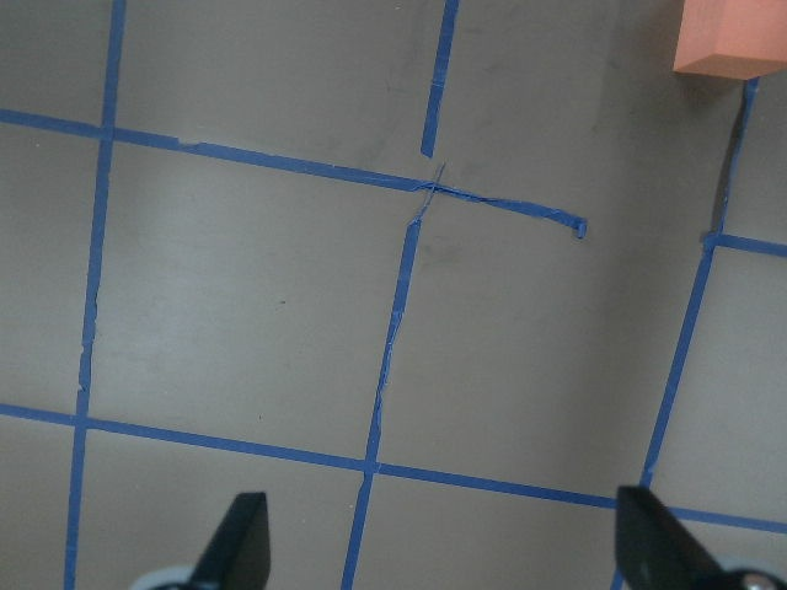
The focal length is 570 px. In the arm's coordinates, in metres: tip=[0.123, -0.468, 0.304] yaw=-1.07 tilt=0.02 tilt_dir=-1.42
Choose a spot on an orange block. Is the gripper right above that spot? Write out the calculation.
Orange block: pixel (731, 37)
Going straight down, the gripper lands at: (405, 325)
Offset right in the picture ≈ 0.216 m
Offset up in the picture ≈ 0.199 m
Picture right, in the arm's axes = (cos(yaw), sin(yaw)) = (cos(-1.07), sin(-1.07)) = (0.480, -0.877)
Picture up, in the arm's axes = (-sin(yaw), cos(yaw)) = (0.877, 0.480)
Move = offset right × picture right + offset up × picture up = 0.216 × (0.480, -0.877) + 0.199 × (0.877, 0.480) = (0.278, -0.094) m
Goal = tip + move = (0.123, -0.468) + (0.278, -0.094) = (0.401, -0.562) m
Length of the move = √(0.278² + (-0.094)²) = 0.293 m
Lined up (within 0.02 m)? 0.293 ≥ 0.02, so no
